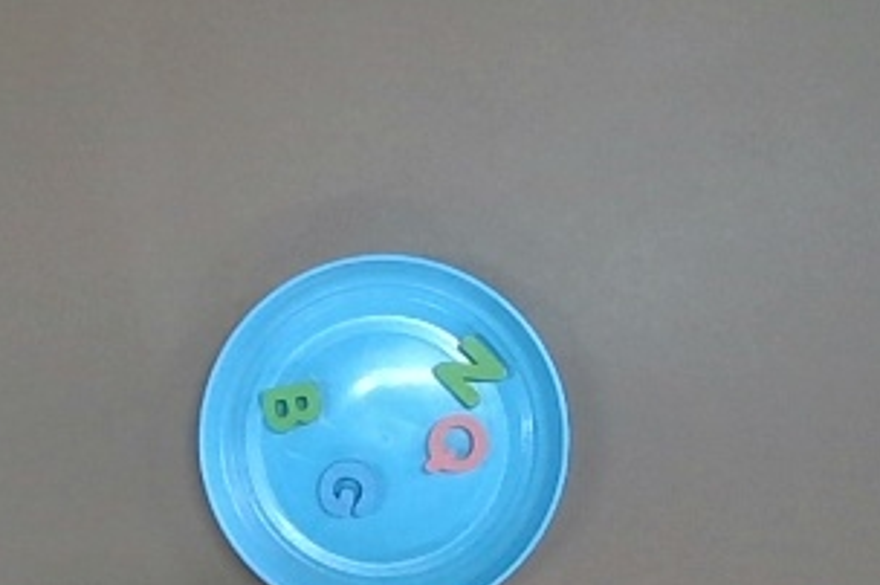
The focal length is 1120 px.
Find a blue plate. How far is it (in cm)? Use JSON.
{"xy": [282, 540], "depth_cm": 61.4}
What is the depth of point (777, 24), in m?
0.62
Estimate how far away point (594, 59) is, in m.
0.62
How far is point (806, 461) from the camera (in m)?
0.62
